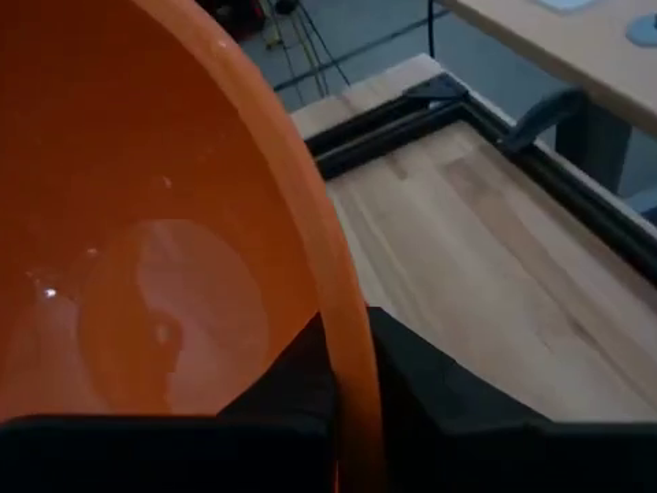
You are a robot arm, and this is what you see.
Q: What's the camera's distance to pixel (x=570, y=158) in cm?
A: 46.7 cm
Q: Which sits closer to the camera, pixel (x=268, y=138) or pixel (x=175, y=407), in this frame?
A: Pixel (x=268, y=138)
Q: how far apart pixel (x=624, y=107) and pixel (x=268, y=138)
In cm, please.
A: 47.8 cm
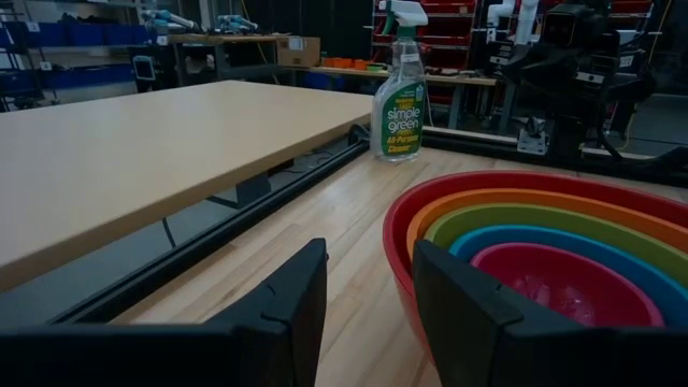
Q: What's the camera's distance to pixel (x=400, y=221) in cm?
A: 26.2 cm
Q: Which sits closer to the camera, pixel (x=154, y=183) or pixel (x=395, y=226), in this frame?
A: Pixel (x=395, y=226)
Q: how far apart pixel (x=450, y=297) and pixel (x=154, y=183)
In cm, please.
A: 48.4 cm
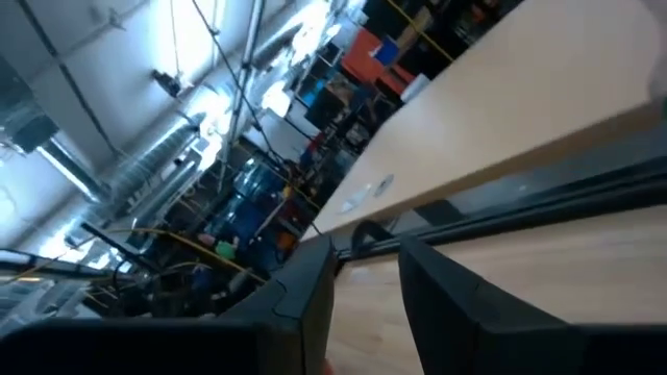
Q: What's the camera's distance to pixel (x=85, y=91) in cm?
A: 244.6 cm
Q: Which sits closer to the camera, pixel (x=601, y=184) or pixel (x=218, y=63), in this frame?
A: Pixel (x=601, y=184)
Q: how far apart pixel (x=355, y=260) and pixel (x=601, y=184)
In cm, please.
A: 51.4 cm
